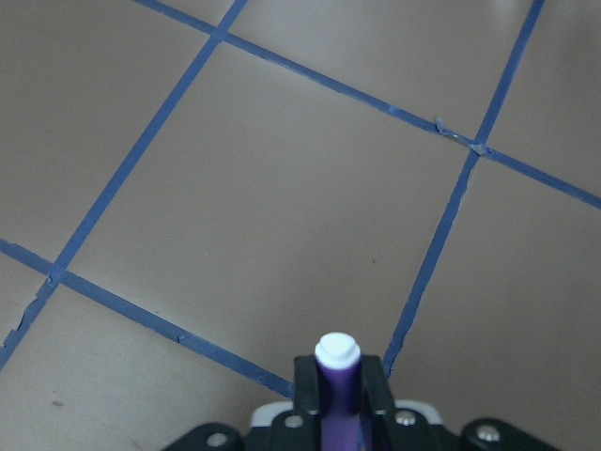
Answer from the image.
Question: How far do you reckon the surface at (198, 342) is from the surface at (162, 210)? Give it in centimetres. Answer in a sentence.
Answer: Taking depth into account, the surface at (198, 342) and the surface at (162, 210) are 10.4 cm apart.

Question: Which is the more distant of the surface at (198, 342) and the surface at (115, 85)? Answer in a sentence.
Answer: Of the surface at (198, 342) and the surface at (115, 85), the camera is farther from the surface at (115, 85).

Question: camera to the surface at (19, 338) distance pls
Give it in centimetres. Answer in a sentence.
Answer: The estimated depth of the surface at (19, 338) from the camera is 30.2 cm.

